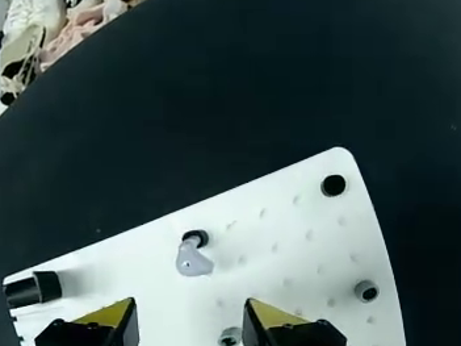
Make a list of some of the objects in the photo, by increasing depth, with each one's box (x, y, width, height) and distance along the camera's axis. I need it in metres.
- grey plastic part: [355, 280, 25, 24], 0.119 m
- grey plastic part: [176, 237, 38, 39], 0.126 m
- black cylinder: [4, 271, 58, 38], 0.162 m

